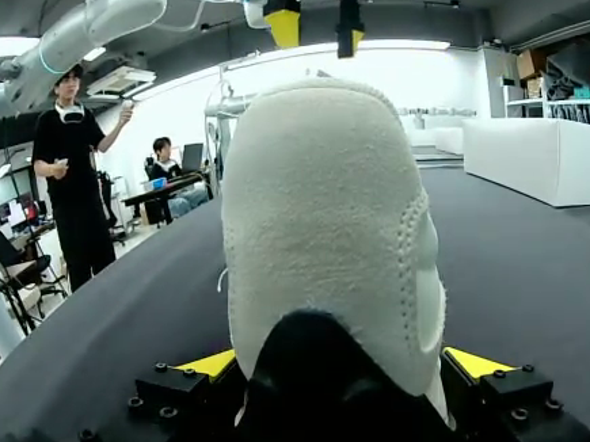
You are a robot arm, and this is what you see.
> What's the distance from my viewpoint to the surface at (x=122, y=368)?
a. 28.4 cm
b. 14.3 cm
b
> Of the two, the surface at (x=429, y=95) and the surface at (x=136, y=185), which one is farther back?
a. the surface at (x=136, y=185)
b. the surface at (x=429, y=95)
a
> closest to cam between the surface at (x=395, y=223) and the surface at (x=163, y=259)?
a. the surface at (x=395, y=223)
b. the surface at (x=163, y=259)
a
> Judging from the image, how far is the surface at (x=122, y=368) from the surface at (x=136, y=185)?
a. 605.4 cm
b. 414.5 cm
a
